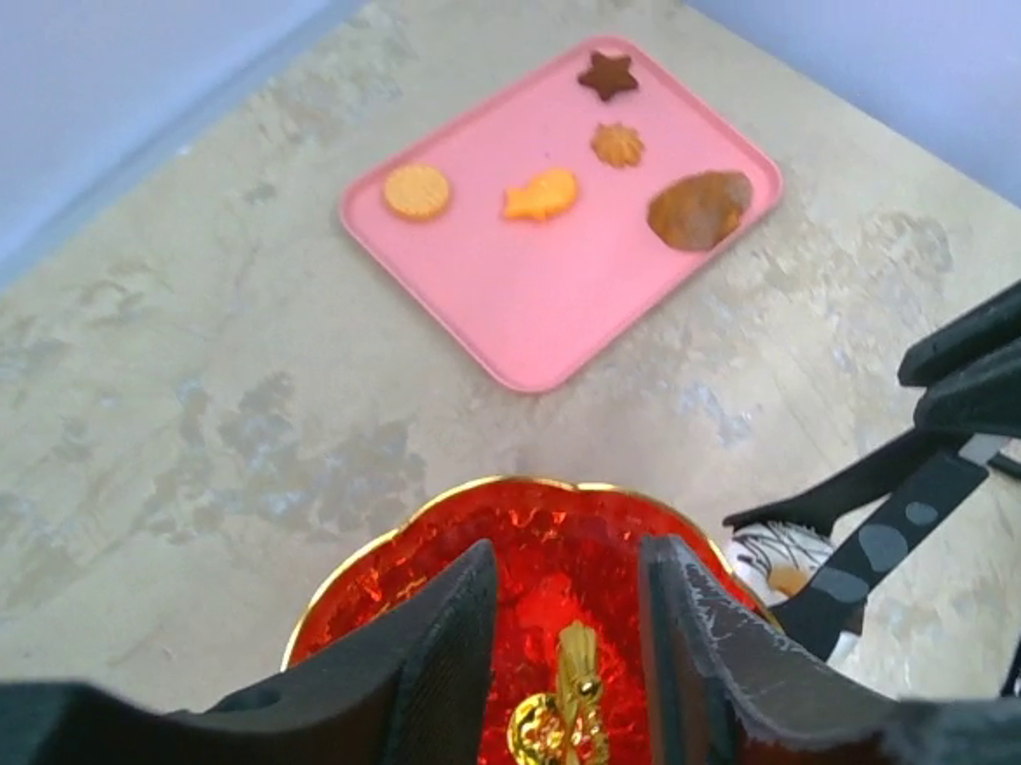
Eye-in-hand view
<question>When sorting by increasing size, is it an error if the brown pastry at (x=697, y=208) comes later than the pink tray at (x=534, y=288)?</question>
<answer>yes</answer>
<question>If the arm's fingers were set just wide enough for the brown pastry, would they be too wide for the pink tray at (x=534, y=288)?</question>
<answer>no</answer>
